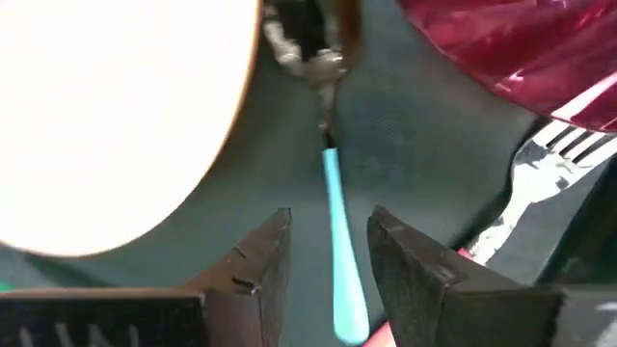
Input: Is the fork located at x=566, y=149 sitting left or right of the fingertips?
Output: Should be right.
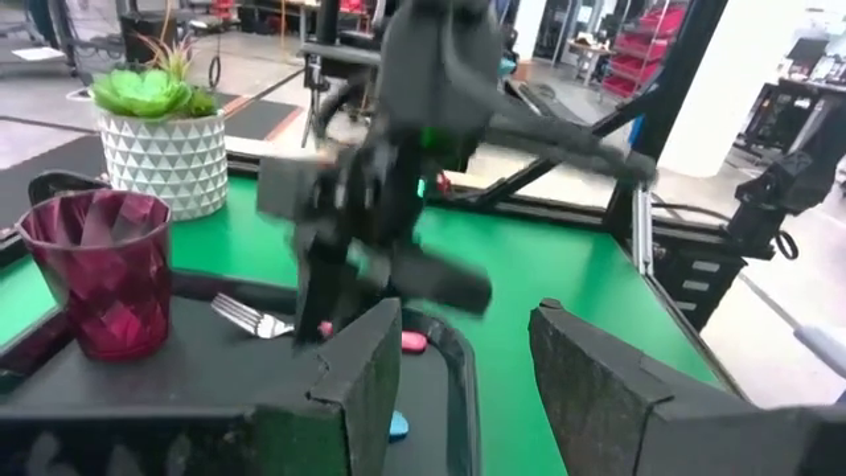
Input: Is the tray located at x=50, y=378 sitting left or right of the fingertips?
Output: Should be left.
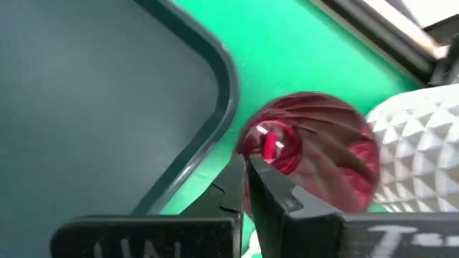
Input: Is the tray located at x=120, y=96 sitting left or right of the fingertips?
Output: Should be left.
